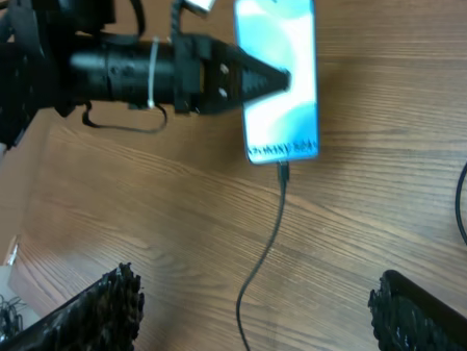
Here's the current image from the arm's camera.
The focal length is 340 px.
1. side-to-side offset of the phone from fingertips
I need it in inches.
Right by 0.3 inches
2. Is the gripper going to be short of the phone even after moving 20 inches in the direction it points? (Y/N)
N
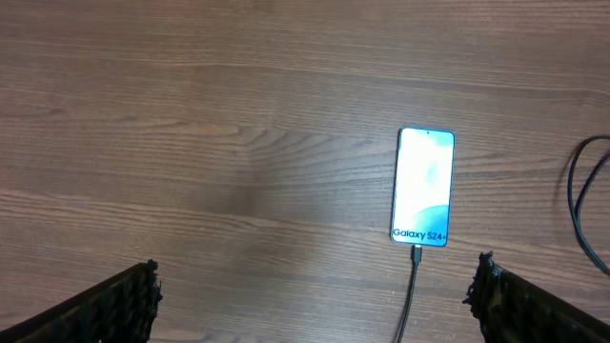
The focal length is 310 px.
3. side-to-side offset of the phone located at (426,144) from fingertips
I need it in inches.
Right by 6.5 inches
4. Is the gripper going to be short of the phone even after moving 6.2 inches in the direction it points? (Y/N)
Y
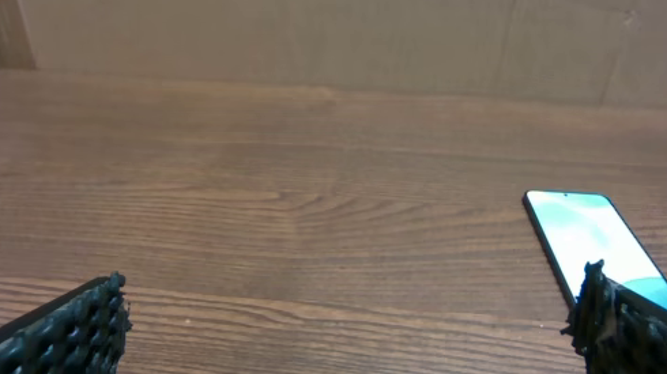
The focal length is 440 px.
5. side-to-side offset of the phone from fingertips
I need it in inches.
Right by 8.0 inches
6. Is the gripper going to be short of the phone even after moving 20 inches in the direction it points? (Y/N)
N
